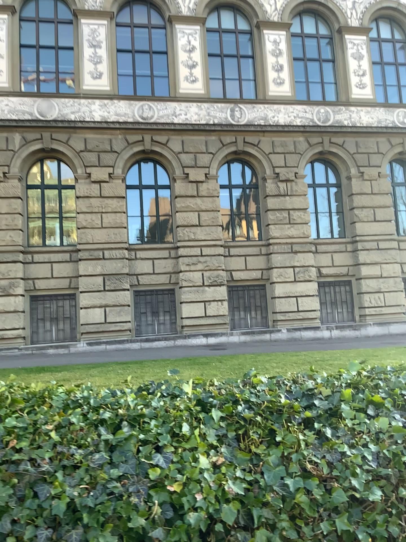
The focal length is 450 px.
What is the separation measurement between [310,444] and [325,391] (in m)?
0.39

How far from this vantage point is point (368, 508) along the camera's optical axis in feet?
4.78

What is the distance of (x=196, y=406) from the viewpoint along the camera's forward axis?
6.09 ft

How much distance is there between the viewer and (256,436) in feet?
5.48

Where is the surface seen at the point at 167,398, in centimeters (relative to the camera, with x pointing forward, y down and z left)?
(193, 57, 15)

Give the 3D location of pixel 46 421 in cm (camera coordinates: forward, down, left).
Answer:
(165, 57, 57)

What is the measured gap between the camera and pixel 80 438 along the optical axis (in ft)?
5.14

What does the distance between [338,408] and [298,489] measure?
46 centimetres

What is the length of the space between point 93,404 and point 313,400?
92 cm

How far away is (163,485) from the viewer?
1.43 metres

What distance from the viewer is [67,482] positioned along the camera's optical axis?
1406mm

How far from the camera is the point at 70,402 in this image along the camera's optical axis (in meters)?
1.81

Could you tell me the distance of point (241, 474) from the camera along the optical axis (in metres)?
1.48

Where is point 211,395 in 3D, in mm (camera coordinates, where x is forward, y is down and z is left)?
(1955, 570, -41)

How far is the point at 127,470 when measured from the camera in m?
1.44
